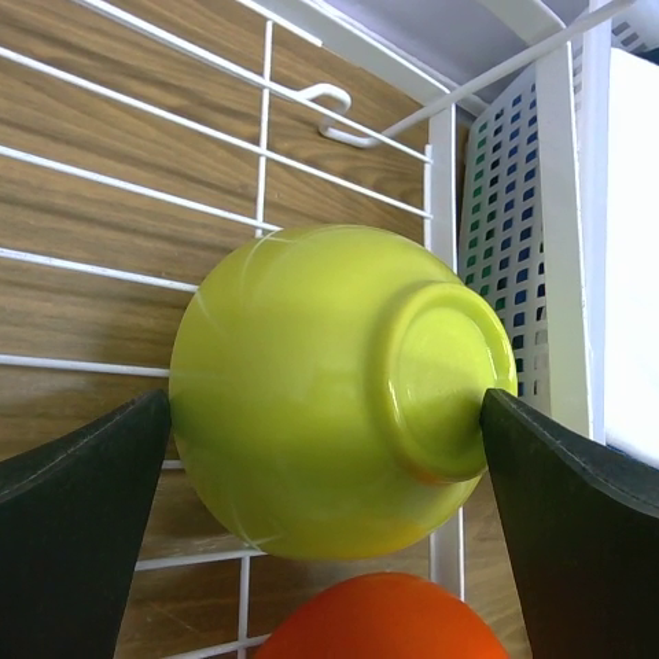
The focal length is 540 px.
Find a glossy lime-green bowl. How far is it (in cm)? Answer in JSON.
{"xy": [335, 364], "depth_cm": 12.1}
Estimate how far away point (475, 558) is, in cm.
29.4
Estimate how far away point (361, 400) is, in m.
0.120
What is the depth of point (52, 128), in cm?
18.5
